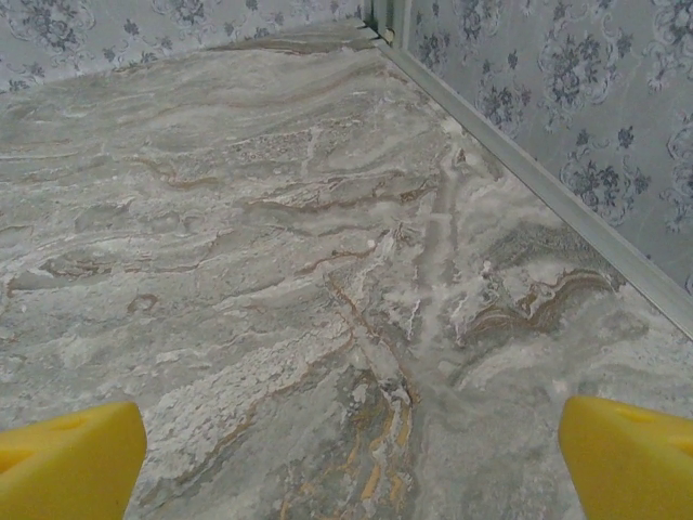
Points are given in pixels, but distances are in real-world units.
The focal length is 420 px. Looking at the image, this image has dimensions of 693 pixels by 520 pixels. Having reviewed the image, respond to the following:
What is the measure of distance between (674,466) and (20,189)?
0.35m

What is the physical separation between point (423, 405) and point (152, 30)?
41.5 cm

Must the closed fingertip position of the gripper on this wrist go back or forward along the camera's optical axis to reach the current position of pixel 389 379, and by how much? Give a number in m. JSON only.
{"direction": "forward", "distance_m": 0.095}

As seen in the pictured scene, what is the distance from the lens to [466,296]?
0.21m

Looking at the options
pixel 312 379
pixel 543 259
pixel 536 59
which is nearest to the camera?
pixel 312 379

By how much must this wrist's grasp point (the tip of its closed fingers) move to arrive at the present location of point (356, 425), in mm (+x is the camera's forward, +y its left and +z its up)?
(83, -3, -33)

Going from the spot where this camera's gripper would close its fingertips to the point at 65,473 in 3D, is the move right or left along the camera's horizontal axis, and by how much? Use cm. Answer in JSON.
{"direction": "left", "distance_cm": 4.8}

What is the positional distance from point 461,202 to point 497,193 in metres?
0.03

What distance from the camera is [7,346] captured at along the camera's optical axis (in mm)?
203

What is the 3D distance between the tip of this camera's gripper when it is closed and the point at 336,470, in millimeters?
87

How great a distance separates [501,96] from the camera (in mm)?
367

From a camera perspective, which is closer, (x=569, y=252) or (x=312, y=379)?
(x=312, y=379)

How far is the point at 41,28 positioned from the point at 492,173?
395mm

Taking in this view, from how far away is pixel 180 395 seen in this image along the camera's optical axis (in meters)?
0.19

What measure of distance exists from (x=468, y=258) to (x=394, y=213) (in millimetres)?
51

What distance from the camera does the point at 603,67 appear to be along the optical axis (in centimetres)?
27.3

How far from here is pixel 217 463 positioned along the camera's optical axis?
0.17m

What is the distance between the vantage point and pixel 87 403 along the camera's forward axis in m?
0.18

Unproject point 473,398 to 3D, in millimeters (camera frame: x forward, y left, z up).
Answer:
(182, -54, -60)

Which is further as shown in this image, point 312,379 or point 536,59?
point 536,59

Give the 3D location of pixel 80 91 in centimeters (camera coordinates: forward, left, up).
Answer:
(34.8, 22.3, 14.1)

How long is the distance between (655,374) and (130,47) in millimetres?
477

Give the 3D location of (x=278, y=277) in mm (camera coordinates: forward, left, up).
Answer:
(225, 37, -9)

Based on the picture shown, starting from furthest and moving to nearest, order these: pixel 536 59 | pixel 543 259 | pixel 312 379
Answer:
pixel 536 59 → pixel 543 259 → pixel 312 379

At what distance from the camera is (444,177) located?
0.27 m

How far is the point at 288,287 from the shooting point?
0.724ft
